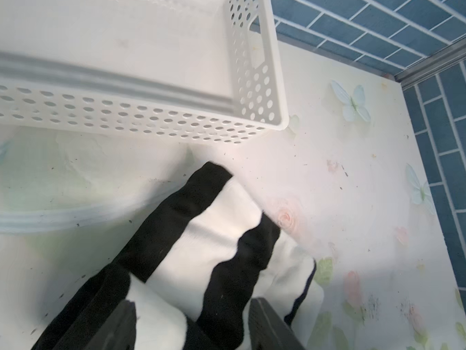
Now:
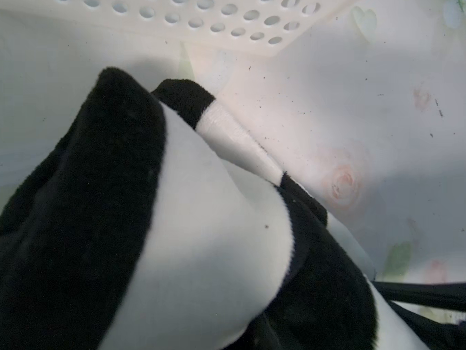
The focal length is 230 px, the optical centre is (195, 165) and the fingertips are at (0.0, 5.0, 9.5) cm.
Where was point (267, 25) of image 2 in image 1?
[232, 137]
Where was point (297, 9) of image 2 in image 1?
[245, 133]
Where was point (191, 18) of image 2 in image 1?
[194, 136]
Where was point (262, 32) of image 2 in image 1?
[230, 139]
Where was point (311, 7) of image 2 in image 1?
[252, 133]
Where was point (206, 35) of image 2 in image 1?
[201, 141]
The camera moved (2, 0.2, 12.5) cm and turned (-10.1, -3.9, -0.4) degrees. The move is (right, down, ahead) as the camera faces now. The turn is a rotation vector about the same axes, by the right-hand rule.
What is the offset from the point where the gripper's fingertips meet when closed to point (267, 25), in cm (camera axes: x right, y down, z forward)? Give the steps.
In image 1: (232, 137)
Lens distortion: small
Without the rotation = (232, 137) rotated by (10.1, 3.9, 0.4) degrees = (250, 94)
Shift in y = 94 - 25 = 69 px
Pixels from centre = 94 - 165 = -71 px
Depth = (focal length * move down - pixels from centre * move ahead) / shift = (230 * 0.2 - (-71) * 12.5) / 69 = (46 - (-887.5)) / 69 = 933.5 / 69 = 13.5 cm
Right of the camera ≈ 4.2 cm
Down from the camera ≈ -7.7 cm
Offset = (right, down, depth) - fingertips = (4.2, -7.7, 13.5) - (0.0, 5.0, 9.5) = (4.2, -12.7, 4.0) cm
Between the fingers? no
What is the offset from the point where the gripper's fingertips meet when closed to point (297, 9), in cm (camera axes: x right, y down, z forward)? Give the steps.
In image 1: (245, 133)
Lens distortion: small
Without the rotation = (245, 133) rotated by (10.1, 3.9, 0.4) degrees = (265, 90)
Shift in y = 90 - 9 = 81 px
Pixels from centre = 90 - 165 = -75 px
Depth = (focal length * move down - pixels from centre * move ahead) / shift = (230 * 0.2 - (-75) * 12.5) / 81 = (46 - (-937.5)) / 81 = 983.5 / 81 = 12.1 cm
Right of the camera ≈ 5.4 cm
Down from the camera ≈ -7.7 cm
Offset = (right, down, depth) - fingertips = (5.4, -7.7, 12.1) - (0.0, 5.0, 9.5) = (5.4, -12.7, 2.6) cm
Between the fingers? no
